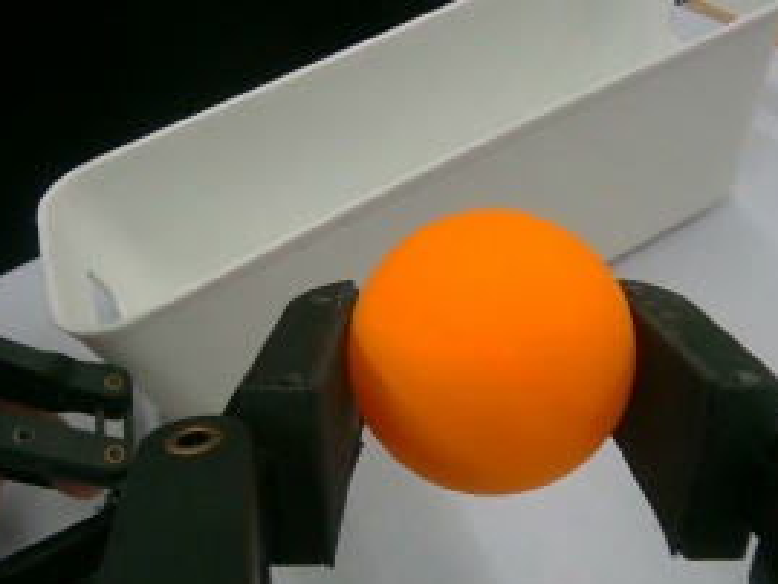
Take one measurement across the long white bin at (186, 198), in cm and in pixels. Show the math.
True size ≈ 26.3 cm
Opposite edges: (53, 316), (776, 37)
Size in pixels = √((776 − 53)² + (316 − 37)²) = 775 px
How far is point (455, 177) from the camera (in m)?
0.205
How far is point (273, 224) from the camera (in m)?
0.289
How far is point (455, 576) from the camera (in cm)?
21.3
